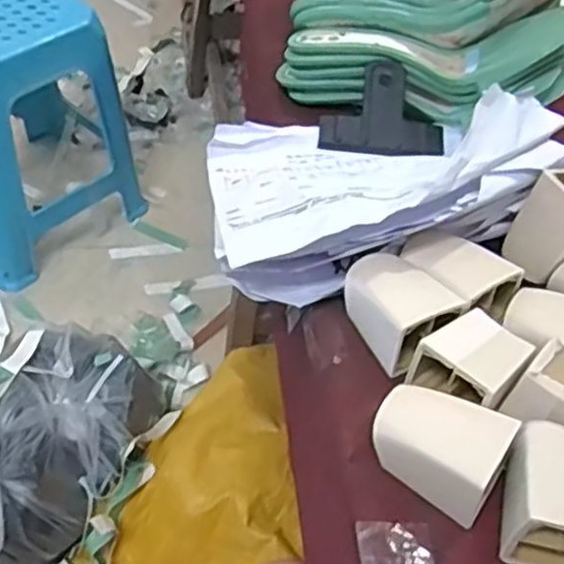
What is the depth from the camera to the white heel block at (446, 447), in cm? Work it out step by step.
Opposite edges: (373, 419), (500, 474)
Actual size parallel to the image plane ≈ 8.9 cm
Apparent size = √((500 - 373)² + (474 - 419)²) = 138 px
Focal length ≈ 720 px
Depth = focal length × actual size / apparent size = 720 × 8.9 / 138 = 46.4 cm
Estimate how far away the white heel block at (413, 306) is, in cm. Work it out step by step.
Opposite edges: (352, 264), (425, 336)
Actual size parallel to the image plane ≈ 7.6 cm
Apparent size = √((425 - 352)² + (336 - 264)²) = 103 px
Depth = focal length × actual size / apparent size = 720 × 7.6 / 103 = 53.1 cm
